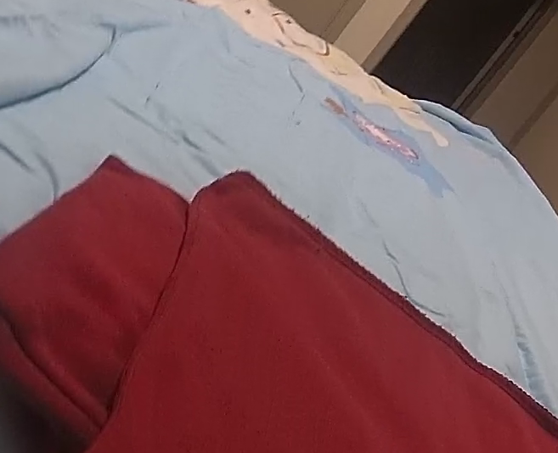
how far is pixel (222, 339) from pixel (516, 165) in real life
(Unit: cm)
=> 143.1 centimeters.
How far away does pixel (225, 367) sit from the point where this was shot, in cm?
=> 21.6 centimeters.
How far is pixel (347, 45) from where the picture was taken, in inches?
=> 114.7 inches.
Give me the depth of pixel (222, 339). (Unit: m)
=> 0.226 meters.
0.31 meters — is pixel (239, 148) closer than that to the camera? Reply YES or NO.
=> NO.
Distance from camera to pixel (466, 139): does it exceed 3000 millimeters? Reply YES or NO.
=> NO.
